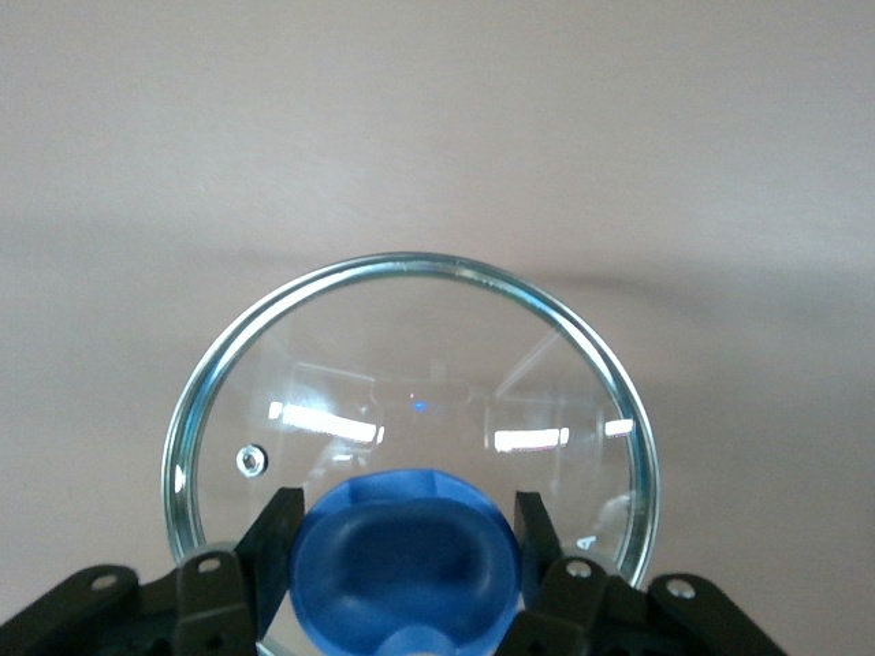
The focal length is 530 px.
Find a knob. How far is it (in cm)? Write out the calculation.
Location: (404, 561)
Edges: (290, 562), (520, 562)
Size in the image = 520 - 290 = 230 px
True size ≈ 6.0 cm
Distance = focal length * true size / size in the image = 530 * 6.0 / 230 = 13.8 cm
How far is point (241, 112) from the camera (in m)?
0.34
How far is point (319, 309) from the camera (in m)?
0.31
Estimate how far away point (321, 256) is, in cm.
35.7
